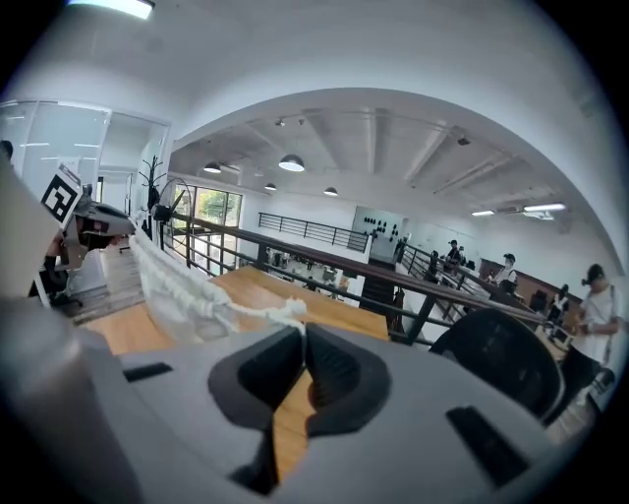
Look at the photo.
- Estimate the distance between the camera and point (347, 136). Report lengths in metres. No need to be exact.
- Along the camera's viewing axis, point (347, 136) is 3.4 m out.
- depth of point (256, 172)
Report lengths in metres. No need to be exact.
- From the look of it, point (256, 172) is 4.9 m from the camera.
- camera distance: point (387, 160) less than point (318, 194)?
- yes
- What distance separates point (279, 206) from the camera? Report lengths in metres. No need to be exact.
- The range from the camera to point (279, 206) is 7.1 m.
- Checking: how far is point (224, 195) from my camera right now? Report lengths in metres. No need to be exact.
- The camera is separated from point (224, 195) by 5.9 m.
- Please tell me the depth of point (289, 167) as seen from the camera. Report lengths in metres. No need to be exact.
- Looking through the camera, point (289, 167) is about 2.7 m away.
